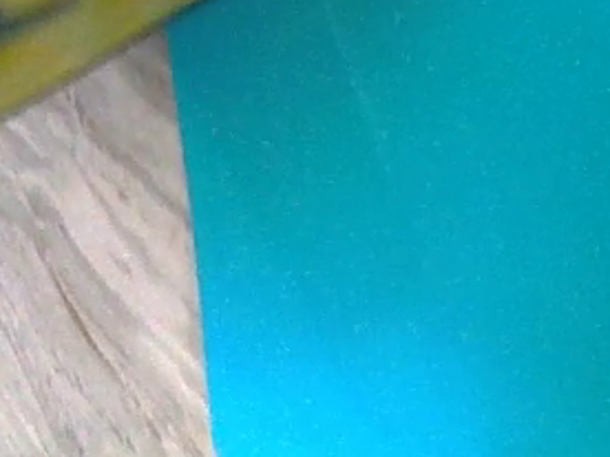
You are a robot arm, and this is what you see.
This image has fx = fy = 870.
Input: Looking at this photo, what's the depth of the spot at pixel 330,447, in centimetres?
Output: 11 centimetres
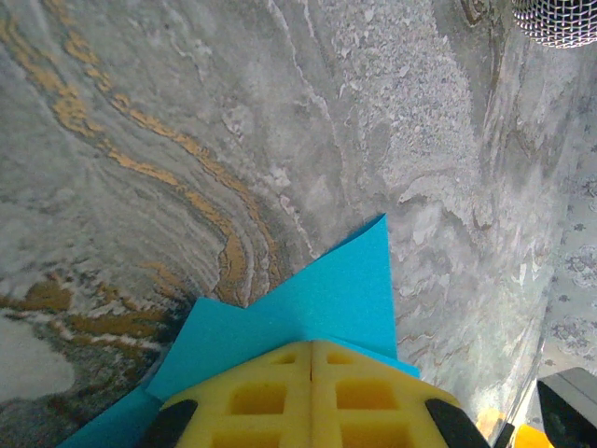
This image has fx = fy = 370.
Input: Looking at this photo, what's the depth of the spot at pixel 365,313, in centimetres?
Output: 11 centimetres
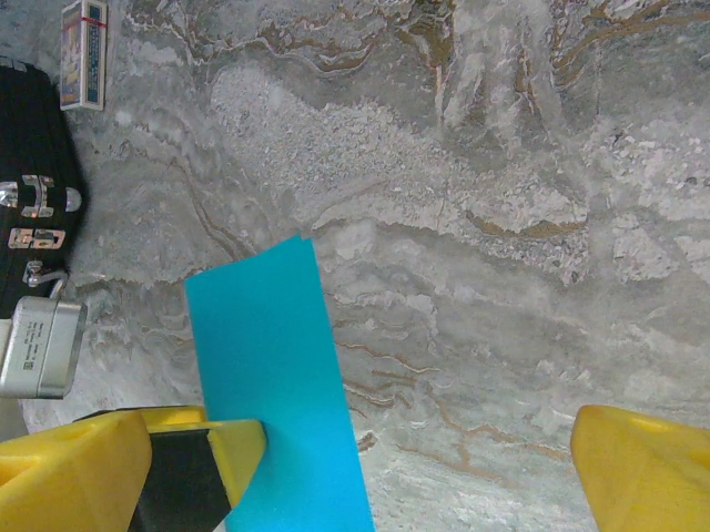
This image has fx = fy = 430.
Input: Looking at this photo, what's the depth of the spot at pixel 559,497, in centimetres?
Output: 14 centimetres
